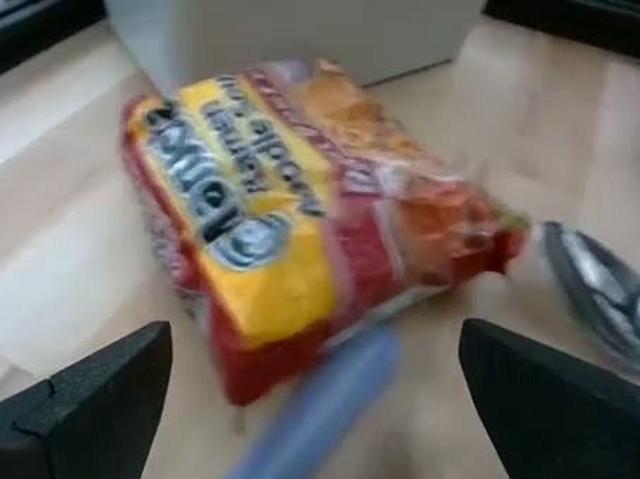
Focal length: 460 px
The silver spoon — depth in centimeters?
14.4 cm.

Tell me if the silver spoon is further right than the fingers. Reply YES or NO.
YES.

